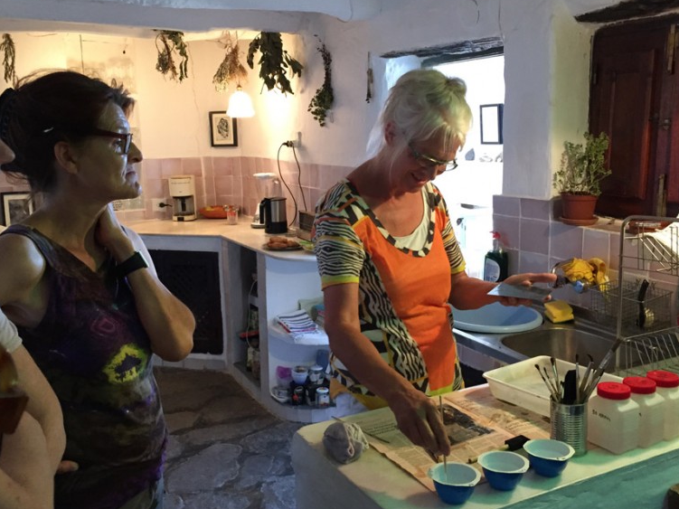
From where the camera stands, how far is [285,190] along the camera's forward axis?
432 cm

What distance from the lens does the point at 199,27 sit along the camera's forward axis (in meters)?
3.63

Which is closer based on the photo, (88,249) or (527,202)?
(88,249)

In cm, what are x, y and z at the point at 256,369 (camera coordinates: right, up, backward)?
(-49, -68, -380)

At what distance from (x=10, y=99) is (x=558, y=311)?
1767mm

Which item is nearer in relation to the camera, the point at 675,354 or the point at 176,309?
the point at 176,309

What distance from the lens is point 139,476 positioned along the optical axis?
4.07 feet

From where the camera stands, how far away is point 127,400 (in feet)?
3.95

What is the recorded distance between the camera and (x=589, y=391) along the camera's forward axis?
3.89ft

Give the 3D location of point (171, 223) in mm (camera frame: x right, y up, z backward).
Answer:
(-1181, 216, -4507)

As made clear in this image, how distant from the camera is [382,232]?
58.7 inches

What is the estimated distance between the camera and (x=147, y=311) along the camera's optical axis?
125 centimetres

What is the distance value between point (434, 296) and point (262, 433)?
2003mm

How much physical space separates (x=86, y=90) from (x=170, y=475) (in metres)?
2.14

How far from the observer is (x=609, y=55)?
226 cm

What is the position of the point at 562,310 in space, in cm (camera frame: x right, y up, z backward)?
(77, -19, -220)

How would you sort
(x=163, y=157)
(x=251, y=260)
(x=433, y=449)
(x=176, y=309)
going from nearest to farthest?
(x=433, y=449)
(x=176, y=309)
(x=251, y=260)
(x=163, y=157)

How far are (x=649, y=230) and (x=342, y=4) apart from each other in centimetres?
185

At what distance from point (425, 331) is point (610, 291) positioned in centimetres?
89

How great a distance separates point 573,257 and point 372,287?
3.64 ft

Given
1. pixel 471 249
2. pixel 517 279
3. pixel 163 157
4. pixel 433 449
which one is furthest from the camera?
pixel 163 157

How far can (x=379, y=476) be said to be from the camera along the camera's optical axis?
3.76 ft

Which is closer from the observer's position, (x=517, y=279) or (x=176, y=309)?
(x=176, y=309)
